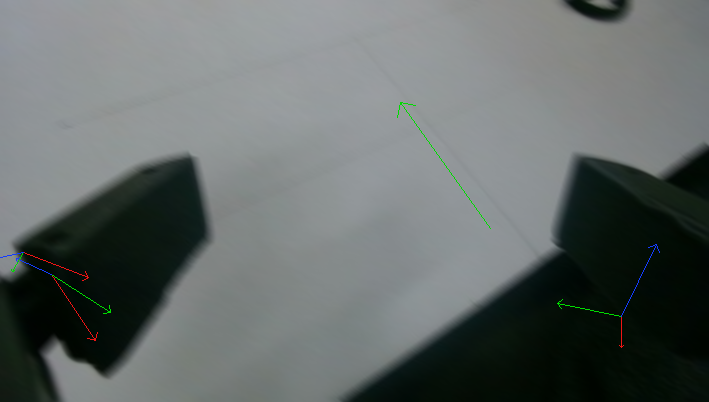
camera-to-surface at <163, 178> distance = 2.9 in.
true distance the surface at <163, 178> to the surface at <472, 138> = 7.9 in.
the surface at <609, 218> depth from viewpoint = 2.8 in.
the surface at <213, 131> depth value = 8.3 in.
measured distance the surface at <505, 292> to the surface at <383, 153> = 4.0 in.
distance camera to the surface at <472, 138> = 9.2 in.
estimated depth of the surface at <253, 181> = 7.8 in.
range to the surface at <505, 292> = 7.5 in.
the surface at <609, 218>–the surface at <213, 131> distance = 7.7 in.
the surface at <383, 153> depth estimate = 8.6 in.
